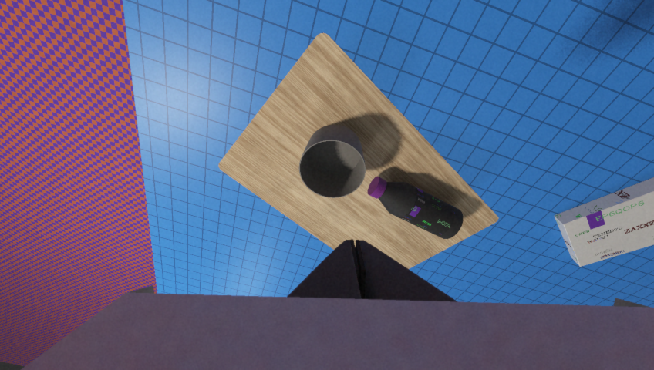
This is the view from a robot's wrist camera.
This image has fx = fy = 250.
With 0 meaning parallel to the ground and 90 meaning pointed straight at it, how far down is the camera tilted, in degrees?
56
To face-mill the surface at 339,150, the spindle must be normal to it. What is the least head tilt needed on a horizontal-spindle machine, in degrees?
90
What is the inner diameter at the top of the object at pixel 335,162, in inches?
3
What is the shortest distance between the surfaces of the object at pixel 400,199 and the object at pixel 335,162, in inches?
1
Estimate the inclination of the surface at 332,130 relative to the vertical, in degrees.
3
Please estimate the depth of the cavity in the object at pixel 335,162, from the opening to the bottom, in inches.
2
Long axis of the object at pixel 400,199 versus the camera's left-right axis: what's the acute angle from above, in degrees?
27
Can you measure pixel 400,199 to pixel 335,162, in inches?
4
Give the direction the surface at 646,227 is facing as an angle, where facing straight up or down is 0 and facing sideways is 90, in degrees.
0
